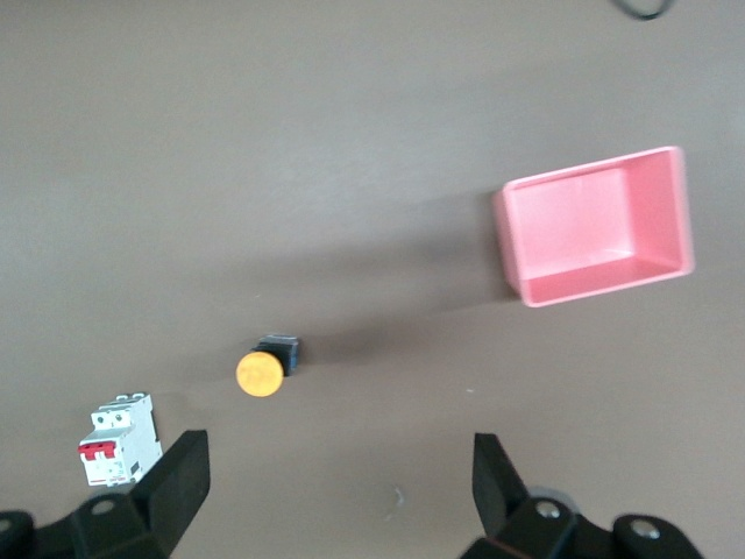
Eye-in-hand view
From the camera's view, compared with the pink tray near (598, 227), is the yellow button near (260, 373) right or left?
=> left
Is the yellow button near (260, 373) narrow enough to fit between fingers that open to 0.028 m? True or false?
=> false
In image coordinates, must the pink tray near (598, 227) move up or down to reach the yellow button near (260, 373)?
=> down
